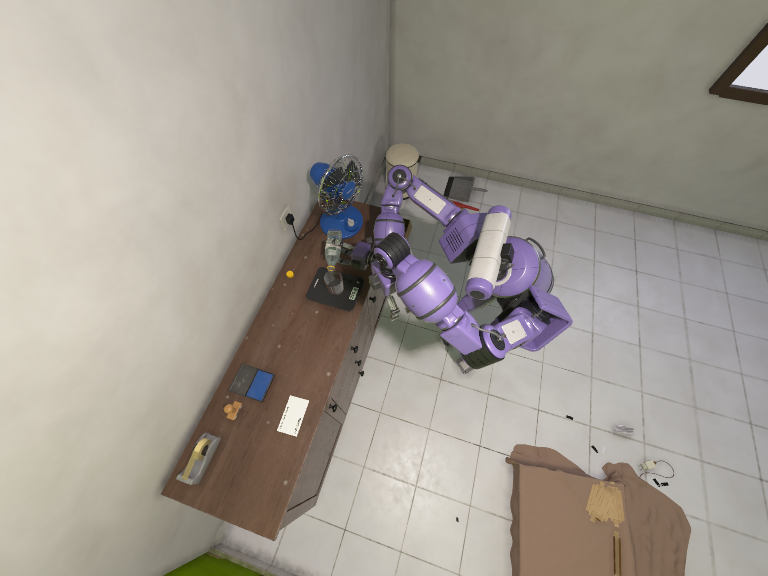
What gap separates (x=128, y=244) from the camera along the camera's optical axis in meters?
0.756

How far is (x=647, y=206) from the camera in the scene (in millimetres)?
2590

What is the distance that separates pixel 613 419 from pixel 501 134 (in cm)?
205.8

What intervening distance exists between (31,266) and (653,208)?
3463 mm

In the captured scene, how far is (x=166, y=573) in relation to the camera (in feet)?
4.216

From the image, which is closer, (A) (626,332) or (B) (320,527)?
(B) (320,527)

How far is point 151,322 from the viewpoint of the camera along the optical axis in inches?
34.69

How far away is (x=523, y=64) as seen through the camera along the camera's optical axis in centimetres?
202.7

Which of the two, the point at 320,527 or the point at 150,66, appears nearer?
the point at 150,66

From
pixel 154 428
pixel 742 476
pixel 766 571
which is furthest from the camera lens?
pixel 742 476

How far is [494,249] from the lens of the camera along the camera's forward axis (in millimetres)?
1002

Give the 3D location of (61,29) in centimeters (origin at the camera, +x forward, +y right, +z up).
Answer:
(53.9, -53.1, 42.6)

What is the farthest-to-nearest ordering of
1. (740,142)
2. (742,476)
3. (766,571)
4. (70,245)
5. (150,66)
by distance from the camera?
1. (740,142)
2. (742,476)
3. (766,571)
4. (150,66)
5. (70,245)

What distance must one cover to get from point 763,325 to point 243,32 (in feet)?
11.064

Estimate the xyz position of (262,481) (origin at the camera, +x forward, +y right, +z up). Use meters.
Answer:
(1.108, -0.411, -0.655)

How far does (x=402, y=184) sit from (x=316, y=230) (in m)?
0.530

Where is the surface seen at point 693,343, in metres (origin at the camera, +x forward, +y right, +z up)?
(2.155, 2.038, -0.365)

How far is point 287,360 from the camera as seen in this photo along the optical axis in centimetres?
129.8

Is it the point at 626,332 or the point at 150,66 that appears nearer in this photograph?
the point at 150,66

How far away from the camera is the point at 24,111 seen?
0.522m

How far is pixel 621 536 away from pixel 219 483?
1.842 m

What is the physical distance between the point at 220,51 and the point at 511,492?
225.3 cm

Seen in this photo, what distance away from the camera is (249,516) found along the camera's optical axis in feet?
3.487
